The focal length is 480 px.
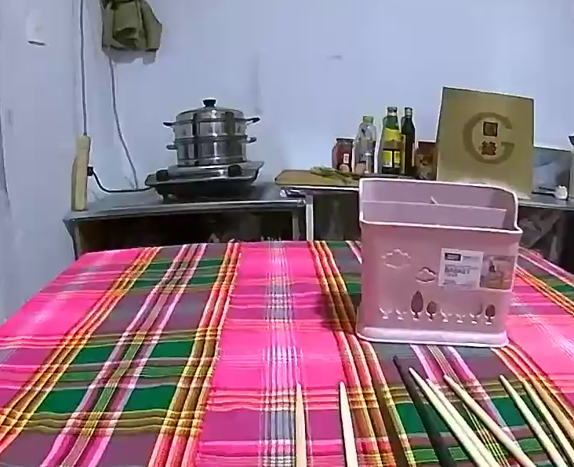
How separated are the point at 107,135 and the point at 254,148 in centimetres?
54.4

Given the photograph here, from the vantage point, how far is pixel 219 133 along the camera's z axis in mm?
1510

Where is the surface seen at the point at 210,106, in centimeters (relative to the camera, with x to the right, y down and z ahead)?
(-24.4, -42.4, 154.0)

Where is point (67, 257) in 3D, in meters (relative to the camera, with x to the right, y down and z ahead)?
(-0.684, 0.049, 1.410)

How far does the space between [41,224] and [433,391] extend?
4.091 feet

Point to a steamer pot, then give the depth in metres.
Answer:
(211, 139), 1.506 metres

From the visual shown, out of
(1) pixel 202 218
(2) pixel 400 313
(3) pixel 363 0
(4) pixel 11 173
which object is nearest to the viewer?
(2) pixel 400 313

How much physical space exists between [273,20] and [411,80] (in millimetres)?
554

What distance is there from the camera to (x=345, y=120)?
1775mm

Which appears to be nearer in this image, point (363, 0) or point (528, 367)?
point (528, 367)

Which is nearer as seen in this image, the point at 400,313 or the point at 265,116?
the point at 400,313

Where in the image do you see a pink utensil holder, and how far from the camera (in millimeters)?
(438, 264), 407 millimeters

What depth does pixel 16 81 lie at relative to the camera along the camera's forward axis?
1134 millimetres

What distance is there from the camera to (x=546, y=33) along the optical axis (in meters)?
1.621

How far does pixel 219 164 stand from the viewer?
1522 millimetres

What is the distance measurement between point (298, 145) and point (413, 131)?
429 mm

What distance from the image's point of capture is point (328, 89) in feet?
5.767

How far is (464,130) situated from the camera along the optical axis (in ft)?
4.333

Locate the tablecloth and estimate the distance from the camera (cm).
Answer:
[128, 374], 36.9 cm

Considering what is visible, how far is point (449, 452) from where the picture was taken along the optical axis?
0.263 metres
